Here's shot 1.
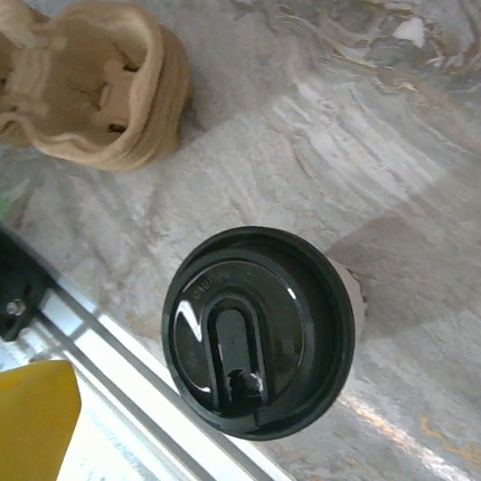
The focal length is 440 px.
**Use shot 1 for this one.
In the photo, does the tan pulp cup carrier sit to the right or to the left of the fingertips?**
Left.

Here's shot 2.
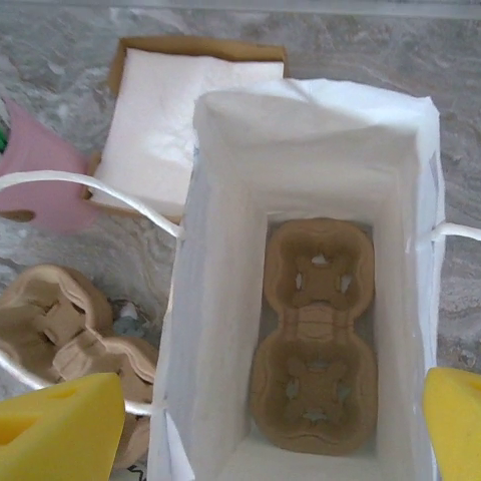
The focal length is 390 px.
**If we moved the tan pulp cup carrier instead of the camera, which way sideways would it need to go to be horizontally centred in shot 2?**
Left.

